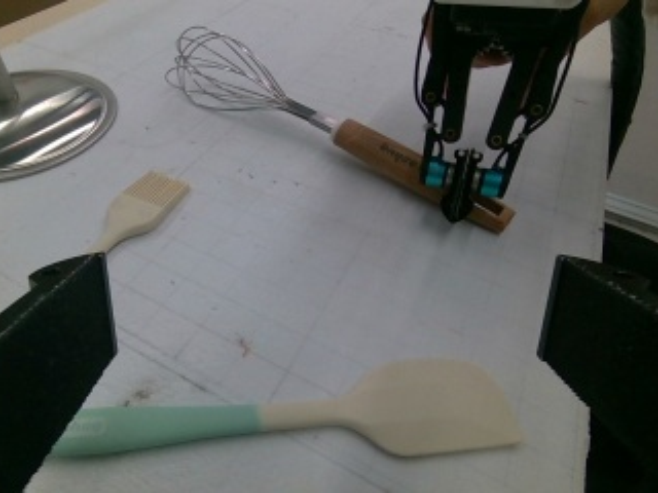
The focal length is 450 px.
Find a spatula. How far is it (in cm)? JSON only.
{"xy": [424, 405], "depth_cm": 18.9}
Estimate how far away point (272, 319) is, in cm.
21.9
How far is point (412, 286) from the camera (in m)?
0.23
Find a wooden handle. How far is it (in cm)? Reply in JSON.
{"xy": [389, 159], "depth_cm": 27.9}
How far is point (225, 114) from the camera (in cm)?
34.2
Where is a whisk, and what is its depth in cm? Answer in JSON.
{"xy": [218, 74], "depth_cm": 38.3}
